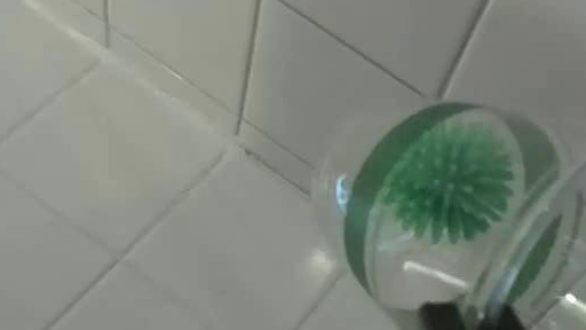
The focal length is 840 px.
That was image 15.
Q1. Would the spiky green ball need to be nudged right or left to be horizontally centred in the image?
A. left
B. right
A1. A.

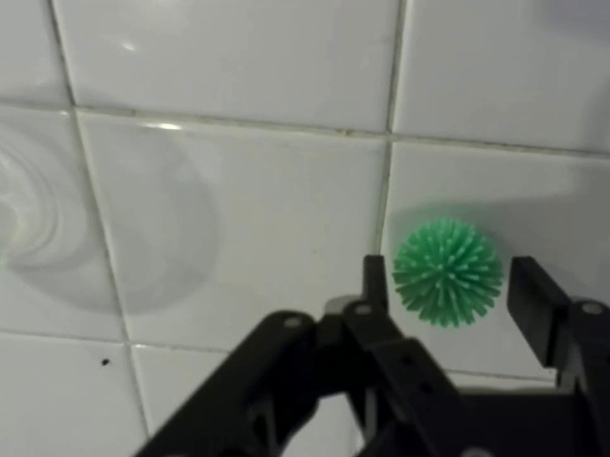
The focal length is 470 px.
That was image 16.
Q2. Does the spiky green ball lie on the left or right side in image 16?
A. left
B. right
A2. B.

